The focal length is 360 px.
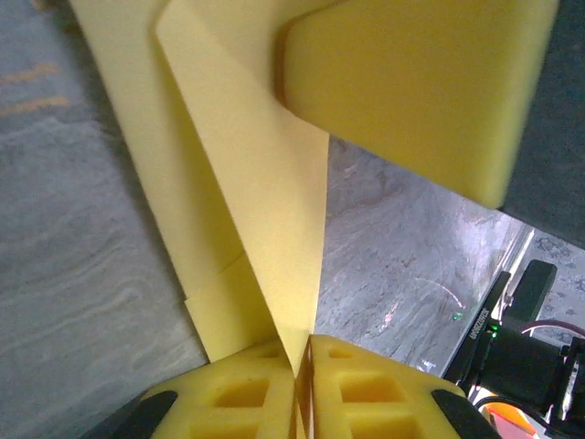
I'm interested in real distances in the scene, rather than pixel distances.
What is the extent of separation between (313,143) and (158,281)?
4.4cm

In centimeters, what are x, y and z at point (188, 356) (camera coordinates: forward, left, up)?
(7.1, 2.1, -2.7)

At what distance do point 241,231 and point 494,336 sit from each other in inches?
13.19

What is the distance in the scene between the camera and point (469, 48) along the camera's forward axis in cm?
4.4

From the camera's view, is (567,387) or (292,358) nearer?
(292,358)

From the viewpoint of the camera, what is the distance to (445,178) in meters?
0.051

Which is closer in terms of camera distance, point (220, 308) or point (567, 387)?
point (220, 308)

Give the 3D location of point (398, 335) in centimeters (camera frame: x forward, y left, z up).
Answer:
(16.9, -4.8, -5.4)

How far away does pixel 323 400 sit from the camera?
6.0 cm

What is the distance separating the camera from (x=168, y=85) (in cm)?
5.2

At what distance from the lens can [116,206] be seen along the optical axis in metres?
0.053

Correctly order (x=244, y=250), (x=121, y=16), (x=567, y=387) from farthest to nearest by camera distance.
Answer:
(x=567, y=387) → (x=244, y=250) → (x=121, y=16)

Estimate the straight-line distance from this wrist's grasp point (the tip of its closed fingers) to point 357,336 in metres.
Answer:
0.046

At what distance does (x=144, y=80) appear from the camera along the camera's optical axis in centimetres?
5.0

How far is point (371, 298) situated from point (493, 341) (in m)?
0.253

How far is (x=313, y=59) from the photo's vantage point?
2.26 inches

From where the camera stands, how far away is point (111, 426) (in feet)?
0.201

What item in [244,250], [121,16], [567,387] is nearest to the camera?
[121,16]

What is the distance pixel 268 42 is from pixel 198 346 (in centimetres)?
5.9

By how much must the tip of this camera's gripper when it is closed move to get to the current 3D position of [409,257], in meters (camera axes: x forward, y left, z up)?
(0.061, -0.047, 0.019)

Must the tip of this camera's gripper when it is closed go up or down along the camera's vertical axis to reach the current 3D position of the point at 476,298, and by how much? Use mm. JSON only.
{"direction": "down", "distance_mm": 34}

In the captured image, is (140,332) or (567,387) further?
(567,387)

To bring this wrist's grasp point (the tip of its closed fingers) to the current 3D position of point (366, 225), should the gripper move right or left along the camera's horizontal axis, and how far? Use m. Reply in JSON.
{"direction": "right", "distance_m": 0.021}

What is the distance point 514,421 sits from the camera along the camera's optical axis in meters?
0.602

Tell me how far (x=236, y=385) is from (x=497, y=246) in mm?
326

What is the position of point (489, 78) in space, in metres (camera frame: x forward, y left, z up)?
(0.044, -0.024, 0.017)

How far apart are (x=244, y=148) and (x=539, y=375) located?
0.346 m
